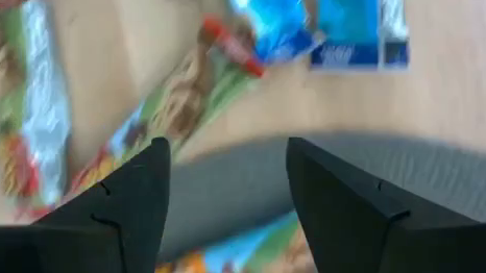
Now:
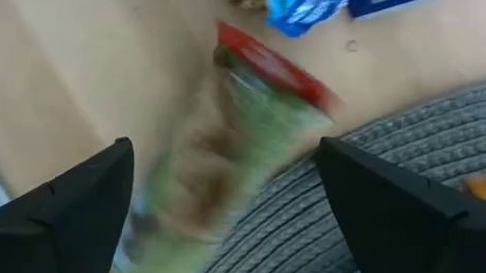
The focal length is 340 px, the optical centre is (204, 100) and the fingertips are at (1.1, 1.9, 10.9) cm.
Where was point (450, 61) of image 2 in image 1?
[363, 116]
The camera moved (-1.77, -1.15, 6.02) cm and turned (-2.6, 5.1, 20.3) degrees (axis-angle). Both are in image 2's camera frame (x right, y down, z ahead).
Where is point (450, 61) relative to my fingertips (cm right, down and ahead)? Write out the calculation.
Match in image 1: (363, 116)
Lens distortion: small
Corrected for the turn = (363, 116) rotated by (2.6, -5.1, -20.3) degrees = (322, 52)
Parallax in x = 322 - 450 = -128 px
Pixels from centre = 322 - 204 = 118 px
Depth = (focal length · move right - pixels from centre · move ahead) / parallax = (340 · (-1.77) - 118 · 6.02) / (-128) = (-601.8 - 710.36) / (-128) = -1312.16 / (-128) = 10.3 cm
Right of the camera = (x - centre x) · depth / focal length = (450 - 204) · 10.3 / 340 = 7.5 cm
Down from the camera = (y - centre y) · depth / focal length = (61 - 100) · 10.3 / 340 = -1.2 cm
From the fingertips = (right, down, depth) - fingertips = (7.5, -1.2, 10.3) - (1.1, 1.9, 10.9) = (6.4, -3.1, -0.6) cm
Between the fingers? no
